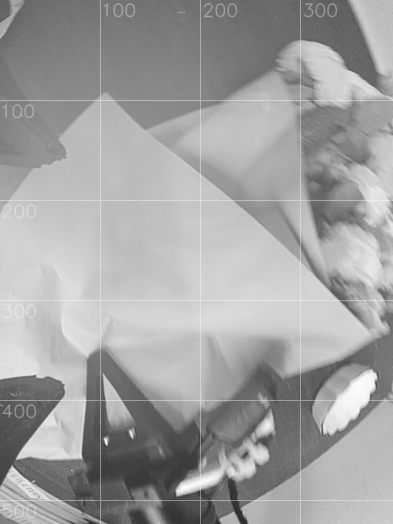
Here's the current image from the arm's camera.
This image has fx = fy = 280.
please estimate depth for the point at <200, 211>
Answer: The camera is 151 mm from the point at <200, 211>.
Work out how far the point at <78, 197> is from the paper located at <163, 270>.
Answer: It's about 76 mm.
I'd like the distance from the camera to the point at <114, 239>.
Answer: Roughly 170 mm from the viewpoint.
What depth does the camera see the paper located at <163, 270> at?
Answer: Maybe 158 mm.
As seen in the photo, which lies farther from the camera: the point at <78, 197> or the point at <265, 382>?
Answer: The point at <78, 197>, I'd say.
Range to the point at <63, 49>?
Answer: Roughly 160 mm from the viewpoint.
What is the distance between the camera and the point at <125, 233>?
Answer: Estimated at 168 mm.
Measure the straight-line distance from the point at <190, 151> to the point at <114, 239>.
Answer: ~78 mm
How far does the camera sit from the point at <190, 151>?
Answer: The depth is 176 mm.
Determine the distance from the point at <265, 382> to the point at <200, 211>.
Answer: Best guess: 102 mm.
